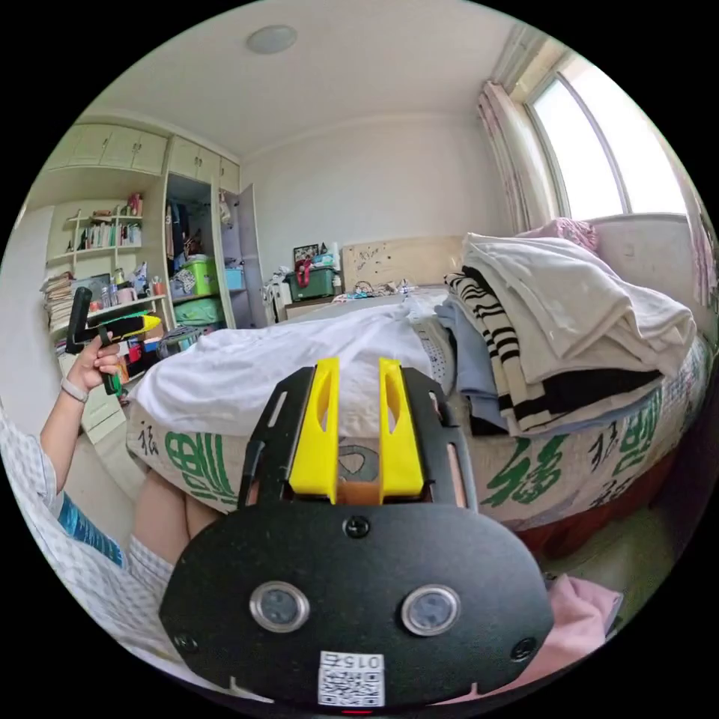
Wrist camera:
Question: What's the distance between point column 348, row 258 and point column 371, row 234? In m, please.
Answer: approx. 0.46 metres

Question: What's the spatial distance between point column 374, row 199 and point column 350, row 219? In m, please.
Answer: approx. 0.43 metres

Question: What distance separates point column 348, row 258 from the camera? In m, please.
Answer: approx. 2.59 metres

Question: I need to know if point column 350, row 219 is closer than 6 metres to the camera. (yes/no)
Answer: yes

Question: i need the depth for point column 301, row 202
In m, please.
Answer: approx. 2.43 metres

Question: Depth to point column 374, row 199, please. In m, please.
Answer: approx. 2.32 metres

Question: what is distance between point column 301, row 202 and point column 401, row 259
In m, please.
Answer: approx. 1.68 metres

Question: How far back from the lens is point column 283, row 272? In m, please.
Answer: approx. 2.41 metres

